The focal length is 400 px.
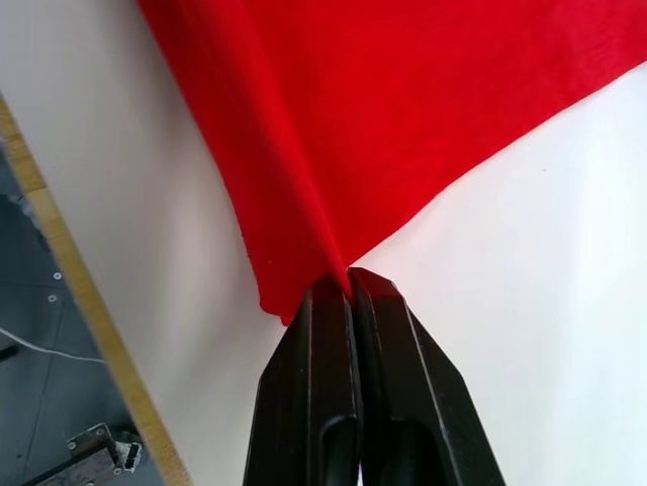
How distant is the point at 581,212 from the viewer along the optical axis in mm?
160

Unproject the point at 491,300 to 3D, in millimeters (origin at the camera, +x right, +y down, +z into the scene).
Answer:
(57, 20, 136)

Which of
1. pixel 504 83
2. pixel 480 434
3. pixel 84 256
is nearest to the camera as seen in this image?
pixel 480 434

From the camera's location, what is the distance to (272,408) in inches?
2.37

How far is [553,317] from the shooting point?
0.487 feet

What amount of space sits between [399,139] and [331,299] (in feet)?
0.211

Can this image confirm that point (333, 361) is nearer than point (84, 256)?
Yes

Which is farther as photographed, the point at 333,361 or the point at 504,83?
the point at 504,83

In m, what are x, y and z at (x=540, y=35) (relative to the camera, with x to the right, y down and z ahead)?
(0.081, -0.077, 0.148)

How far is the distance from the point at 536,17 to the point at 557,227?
79mm

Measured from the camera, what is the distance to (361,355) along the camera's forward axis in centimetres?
7.1

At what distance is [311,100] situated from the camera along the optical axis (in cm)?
11.1

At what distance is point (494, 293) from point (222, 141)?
10.1cm

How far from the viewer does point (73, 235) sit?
0.099 meters

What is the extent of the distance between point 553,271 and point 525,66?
78mm

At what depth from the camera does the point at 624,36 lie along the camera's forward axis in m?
0.165

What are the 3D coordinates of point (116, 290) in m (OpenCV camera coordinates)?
(-0.053, 0.013, 0.100)

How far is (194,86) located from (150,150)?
0.021 m

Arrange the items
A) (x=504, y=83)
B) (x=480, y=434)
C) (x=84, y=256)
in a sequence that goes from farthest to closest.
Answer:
(x=504, y=83) → (x=84, y=256) → (x=480, y=434)

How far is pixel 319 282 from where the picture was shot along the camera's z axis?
86 millimetres

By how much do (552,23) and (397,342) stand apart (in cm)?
14.9

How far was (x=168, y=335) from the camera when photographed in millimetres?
101

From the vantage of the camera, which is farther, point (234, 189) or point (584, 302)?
point (584, 302)
